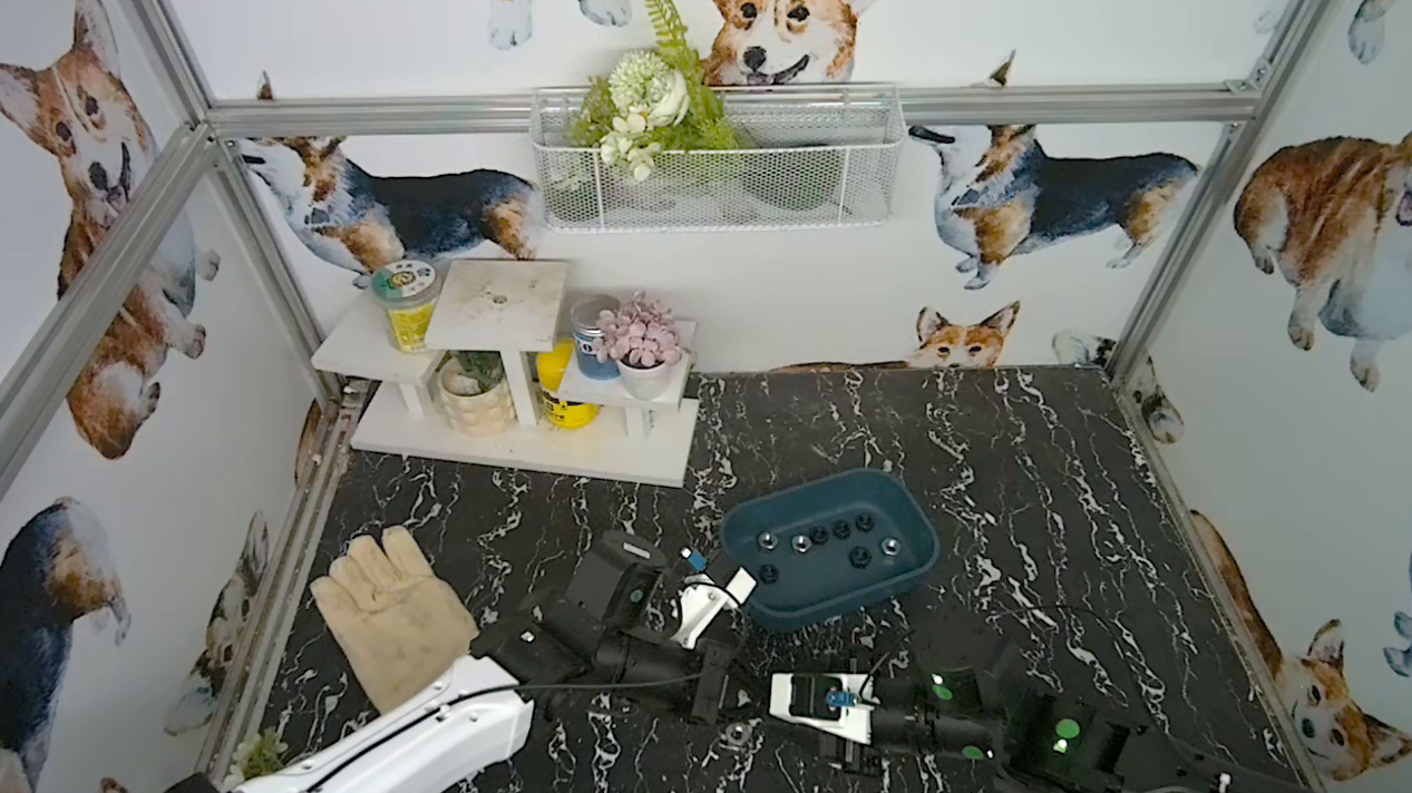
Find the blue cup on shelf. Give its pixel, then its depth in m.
(585, 310), 0.985 m
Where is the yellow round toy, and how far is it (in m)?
(553, 364), 1.065 m
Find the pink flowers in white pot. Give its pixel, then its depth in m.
(641, 336), 0.915 m
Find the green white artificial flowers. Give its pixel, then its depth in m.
(658, 97), 0.788 m
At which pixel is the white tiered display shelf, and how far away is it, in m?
(498, 384), 1.108 m
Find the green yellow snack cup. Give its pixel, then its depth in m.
(408, 289), 0.995 m
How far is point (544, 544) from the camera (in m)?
1.061
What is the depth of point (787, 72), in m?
0.940
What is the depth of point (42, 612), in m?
0.705
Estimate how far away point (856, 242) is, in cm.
111.1
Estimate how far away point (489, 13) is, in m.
0.874
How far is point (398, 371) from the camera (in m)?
1.034
